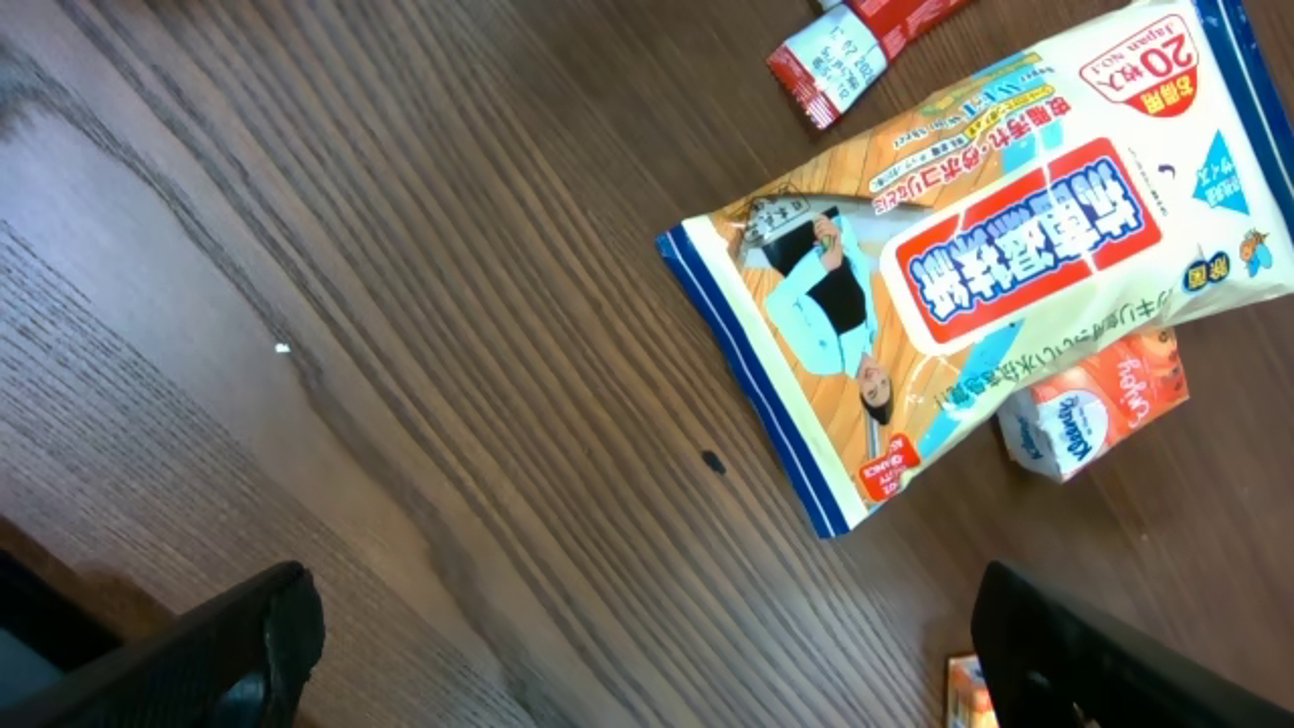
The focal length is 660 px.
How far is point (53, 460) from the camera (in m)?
0.23
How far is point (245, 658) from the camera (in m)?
0.08
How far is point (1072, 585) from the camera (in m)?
0.32
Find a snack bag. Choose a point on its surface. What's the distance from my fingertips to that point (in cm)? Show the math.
Where the fingertips would meet: pixel (641, 597), depth ≈ 9.5 cm
Snack bag: pixel (1044, 219), depth ≈ 23.3 cm
Forward = object depth − fingertip depth = 23.3 − 9.5 = 13.8 cm
Right of the fingertips ≈ 14.3 cm
Down from the fingertips ≈ -8.6 cm
Distance = √(forward² + right² + down²) = √(13.8² + 14.3² + (-8.6)²) = 21.7 cm
